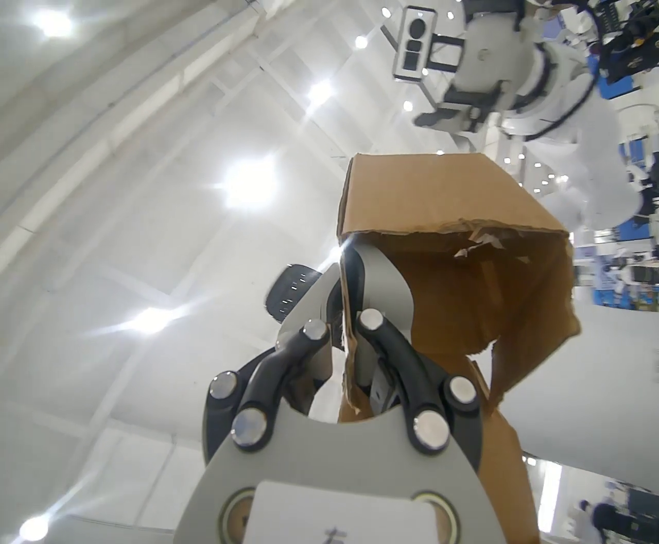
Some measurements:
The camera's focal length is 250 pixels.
Prompt: How much distance separates the camera from pixel 93,360?
Response: 2.97 m

Prompt: If I drew a straight line from the carton @ 443,206 to pixel 342,10, how long would it be?
Response: 5.83 m

Prompt: I want the one farther from the camera, pixel 342,10 or the carton @ 443,206.
Response: pixel 342,10

Prompt: Out of pixel 294,164 and pixel 325,500, which one is the farther away?
Response: pixel 294,164

Prompt: Could you estimate how far pixel 110,66 is from the camera?
Response: 2.60 m

